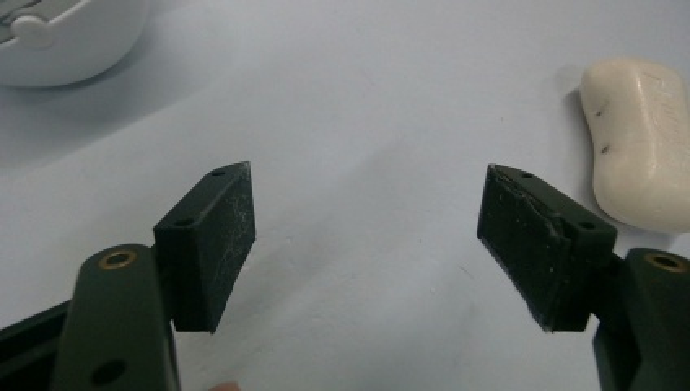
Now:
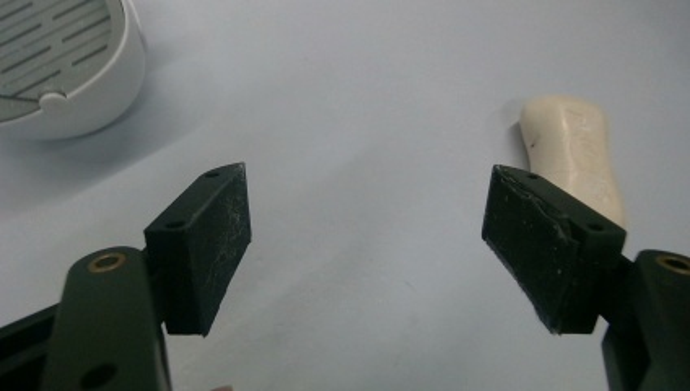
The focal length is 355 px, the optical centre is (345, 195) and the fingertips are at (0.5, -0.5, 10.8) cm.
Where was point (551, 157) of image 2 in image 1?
[624, 126]
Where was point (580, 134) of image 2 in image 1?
[660, 99]
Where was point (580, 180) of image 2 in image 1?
[664, 150]
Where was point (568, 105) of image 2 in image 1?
[644, 67]
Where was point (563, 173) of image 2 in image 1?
[644, 143]
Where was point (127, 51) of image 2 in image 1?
out of view
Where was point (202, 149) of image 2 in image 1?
[214, 110]
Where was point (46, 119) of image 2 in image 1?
[23, 53]
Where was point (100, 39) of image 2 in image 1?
out of view
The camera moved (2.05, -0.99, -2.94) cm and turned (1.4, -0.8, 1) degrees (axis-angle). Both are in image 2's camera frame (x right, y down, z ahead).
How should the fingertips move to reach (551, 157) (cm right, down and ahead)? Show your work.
Same point in image 1: (624, 126)
Lens distortion: small
Without the rotation = (624, 126) rotated by (-1.4, 0.8, -1) degrees = (630, 129)
Disparity in x = 630 - 551 = 79 px
Pixels from centre = 630 - 345 = 285 px
Depth = (focal length * move right - pixels from centre * move ahead) / disparity = (355 * 2.05 - 285 * (-2.94)) / 79 = (727.75 - (-837.9)) / 79 = 1565.65 / 79 = 19.8 cm
Right of the camera ≈ 11.6 cm
Down from the camera ≈ -2.2 cm
From the fingertips = (right, down, depth) - fingertips = (11.6, -2.2, 19.8) - (0.5, -0.5, 10.8) = (11.1, -1.7, 9.0) cm
Between the fingers? no
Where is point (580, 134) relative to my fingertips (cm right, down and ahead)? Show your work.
Same point in image 1: (660, 99)
Lens distortion: small
Without the rotation = (660, 99) rotated by (-1.4, 0.8, -1) degrees = (665, 102)
Disparity in x = 665 - 580 = 85 px
Pixels from centre = 665 - 345 = 320 px
Depth = (focal length * move right - pixels from centre * move ahead) / disparity = (355 * 2.05 - 320 * (-2.94)) / 85 = (727.75 - (-940.8)) / 85 = 1668.55 / 85 = 19.6 cm
Right of the camera = (x - centre x) * depth / focal length = (580 - 345) * 19.6 / 355 = 13.0 cm
Down from the camera = (y - centre y) * depth / focal length = (134 - 195) * 19.6 / 355 = -3.4 cm
From the fingertips = (right, down, depth) - fingertips = (13.0, -3.4, 19.6) - (0.5, -0.5, 10.8) = (12.5, -2.9, 8.8) cm
Between the fingers? no
